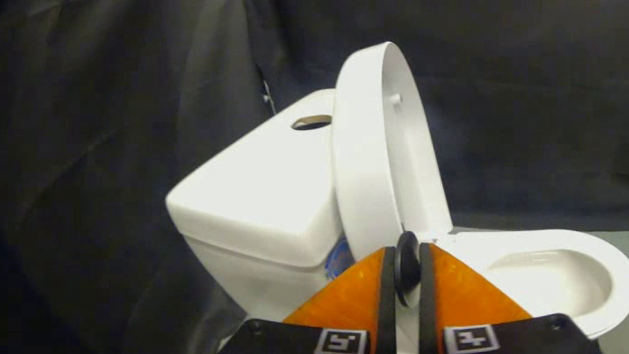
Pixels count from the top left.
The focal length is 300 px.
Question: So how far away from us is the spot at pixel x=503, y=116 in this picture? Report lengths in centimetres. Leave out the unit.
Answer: 82.7

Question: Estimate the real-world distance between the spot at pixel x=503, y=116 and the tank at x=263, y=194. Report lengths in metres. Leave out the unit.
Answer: 0.942

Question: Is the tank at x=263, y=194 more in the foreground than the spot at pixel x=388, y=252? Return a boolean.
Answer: False

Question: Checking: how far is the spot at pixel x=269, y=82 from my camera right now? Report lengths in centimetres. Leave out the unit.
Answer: 105.0

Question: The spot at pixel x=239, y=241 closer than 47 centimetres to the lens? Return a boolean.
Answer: True

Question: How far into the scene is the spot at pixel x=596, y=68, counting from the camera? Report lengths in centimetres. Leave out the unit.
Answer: 56.8

